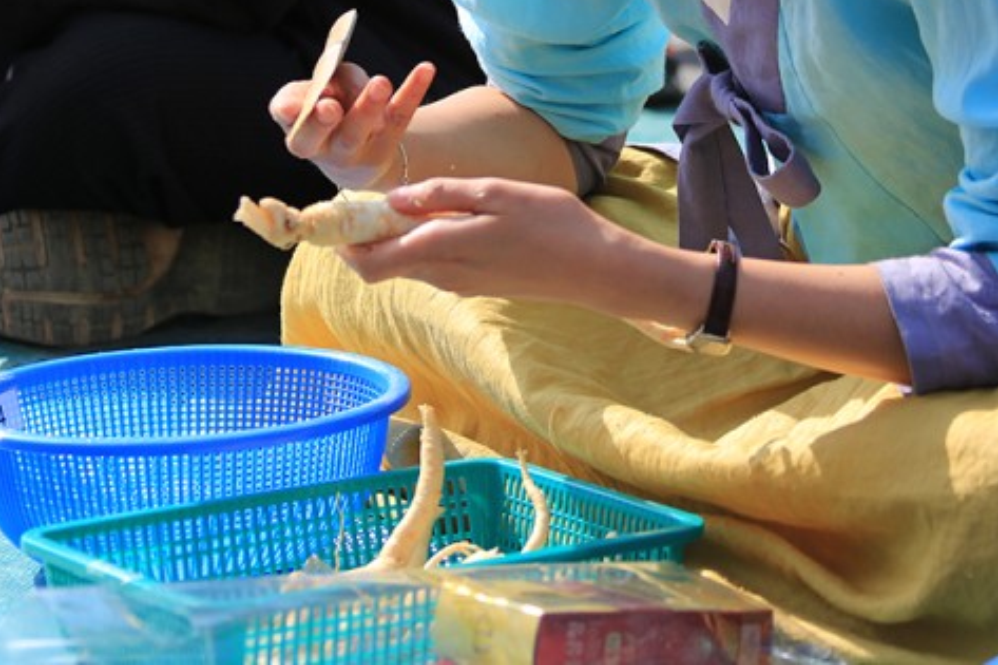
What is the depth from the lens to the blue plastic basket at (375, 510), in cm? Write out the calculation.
Opposite edges: (23, 544), (701, 518)
Actual span across the view ≈ 36.9 cm
Apparent span = √((701 − 23)² + (544 − 518)²) = 678 px
Focal length ≈ 5340 px
Depth = focal length × actual span ÷ apparent span = 5340 × 36.9 ÷ 678 = 290.6 cm
